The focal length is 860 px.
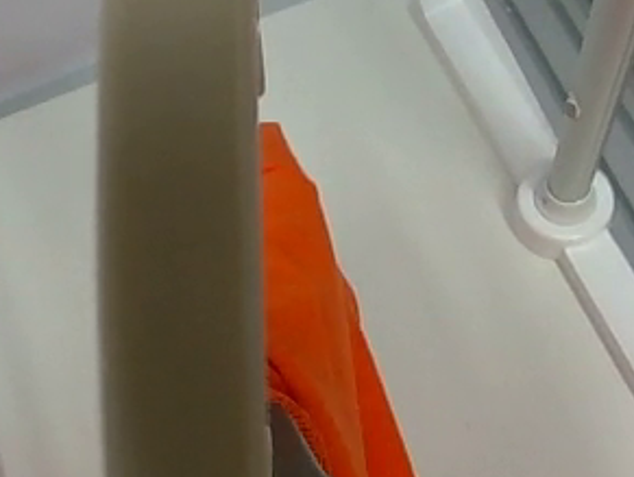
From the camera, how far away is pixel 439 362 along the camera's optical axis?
524 mm

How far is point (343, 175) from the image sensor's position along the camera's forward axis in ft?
1.93

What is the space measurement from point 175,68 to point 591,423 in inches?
19.16

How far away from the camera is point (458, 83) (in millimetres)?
598

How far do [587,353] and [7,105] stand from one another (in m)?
0.45

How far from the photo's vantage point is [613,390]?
507 millimetres

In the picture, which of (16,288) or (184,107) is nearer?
(184,107)

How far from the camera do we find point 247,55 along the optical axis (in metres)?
0.06

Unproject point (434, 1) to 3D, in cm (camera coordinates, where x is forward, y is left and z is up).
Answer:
(61.3, -8.0, 16.3)

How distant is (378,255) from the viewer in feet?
1.83

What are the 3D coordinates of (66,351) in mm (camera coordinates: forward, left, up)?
(554, 167, -76)

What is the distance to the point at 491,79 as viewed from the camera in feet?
1.92

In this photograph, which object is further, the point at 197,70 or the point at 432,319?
the point at 432,319

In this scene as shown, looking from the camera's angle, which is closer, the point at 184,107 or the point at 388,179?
the point at 184,107

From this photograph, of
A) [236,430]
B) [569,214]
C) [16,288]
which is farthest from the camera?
[16,288]

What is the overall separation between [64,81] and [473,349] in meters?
0.36

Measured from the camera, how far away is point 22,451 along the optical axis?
20.77 inches

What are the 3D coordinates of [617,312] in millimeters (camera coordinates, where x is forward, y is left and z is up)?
(508, -175, -44)

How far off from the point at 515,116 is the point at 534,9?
119 mm

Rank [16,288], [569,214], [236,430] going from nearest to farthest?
[236,430], [569,214], [16,288]

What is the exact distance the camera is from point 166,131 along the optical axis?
0.190 ft

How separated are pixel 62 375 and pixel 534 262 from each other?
0.31 metres

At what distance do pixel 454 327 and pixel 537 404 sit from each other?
0.221 feet
